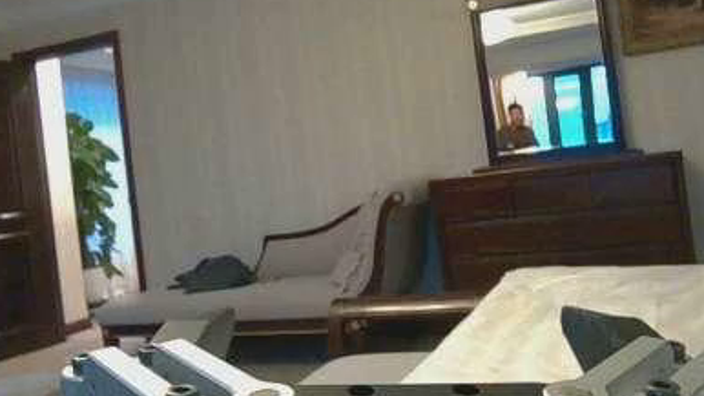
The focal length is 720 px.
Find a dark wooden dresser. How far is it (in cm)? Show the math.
Position in the image: (602, 210)
Endpoints: (437, 236), (687, 203)
Size in the image = √((687 − 437)² + (236 − 203)²) = 252 px
Physical size ≈ 111.0 cm
Depth = focal length × physical size ÷ size in the image = 720 × 111.0 ÷ 252 = 317.1 cm
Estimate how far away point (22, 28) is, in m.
4.902
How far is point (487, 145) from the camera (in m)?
3.766
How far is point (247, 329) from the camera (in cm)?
351.7
